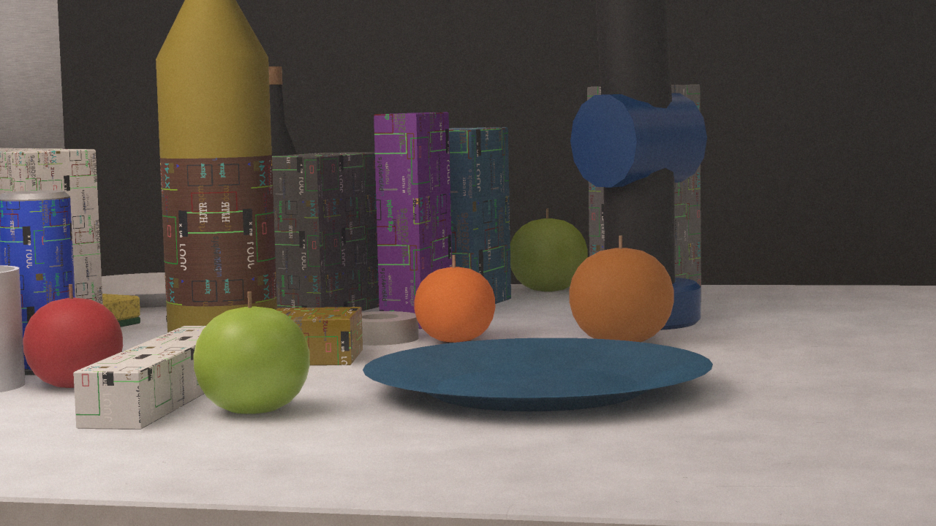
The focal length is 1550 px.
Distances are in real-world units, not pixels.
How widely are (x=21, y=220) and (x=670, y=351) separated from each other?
1.567 ft

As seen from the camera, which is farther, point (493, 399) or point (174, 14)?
point (174, 14)

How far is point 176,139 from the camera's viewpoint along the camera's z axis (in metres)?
1.195

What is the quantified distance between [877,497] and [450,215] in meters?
0.712

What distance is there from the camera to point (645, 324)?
119.2 cm

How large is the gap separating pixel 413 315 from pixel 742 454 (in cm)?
48.3

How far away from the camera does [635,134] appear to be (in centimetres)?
126.8

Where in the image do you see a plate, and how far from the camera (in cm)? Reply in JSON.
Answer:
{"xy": [537, 372], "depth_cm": 108.4}

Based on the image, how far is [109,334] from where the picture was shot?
1070mm

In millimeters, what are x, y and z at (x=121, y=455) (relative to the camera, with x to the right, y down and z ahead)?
(-195, 108, 870)

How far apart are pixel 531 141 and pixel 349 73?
0.230m

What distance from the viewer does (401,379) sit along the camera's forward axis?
1.022 metres

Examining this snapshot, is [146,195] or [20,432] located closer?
[20,432]

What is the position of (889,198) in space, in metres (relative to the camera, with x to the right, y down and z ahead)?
(0.460, -0.071, 1.688)

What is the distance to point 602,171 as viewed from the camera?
1.300 metres

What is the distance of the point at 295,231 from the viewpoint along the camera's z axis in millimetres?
1402

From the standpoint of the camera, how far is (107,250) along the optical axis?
6.190ft

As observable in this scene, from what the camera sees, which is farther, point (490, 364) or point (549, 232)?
point (549, 232)
